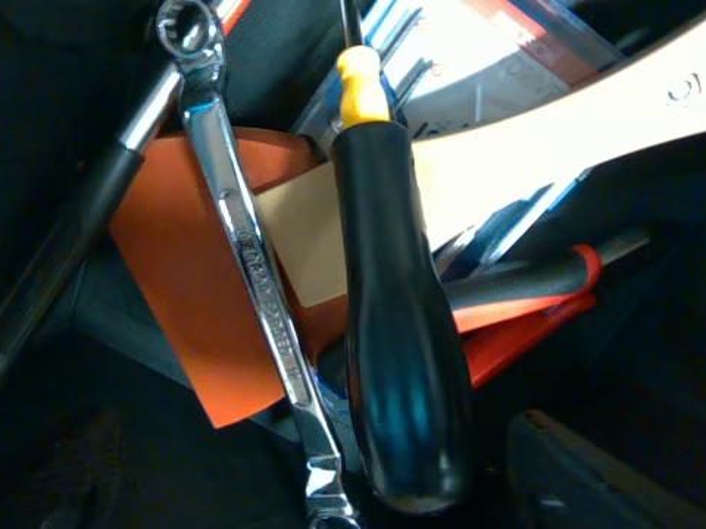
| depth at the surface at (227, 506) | 14.7 cm. |
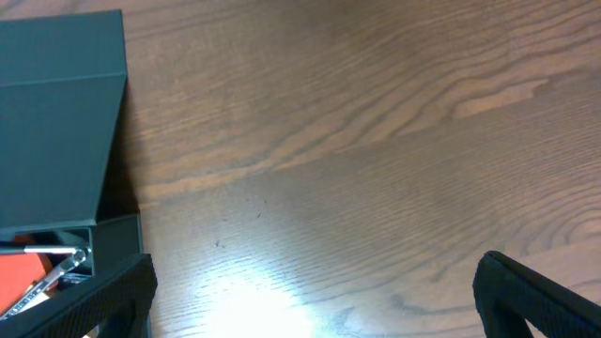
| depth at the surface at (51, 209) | 28.4 cm. |
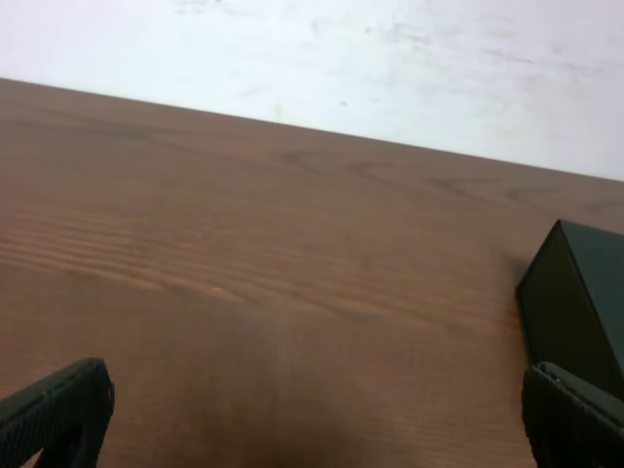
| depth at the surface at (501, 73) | 54.5 cm. |
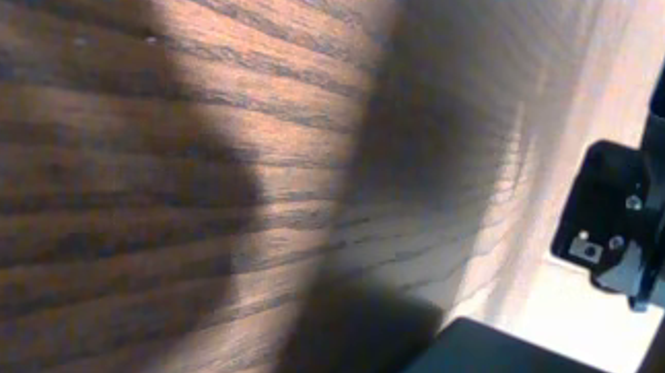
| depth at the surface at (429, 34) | 15.2 cm. |
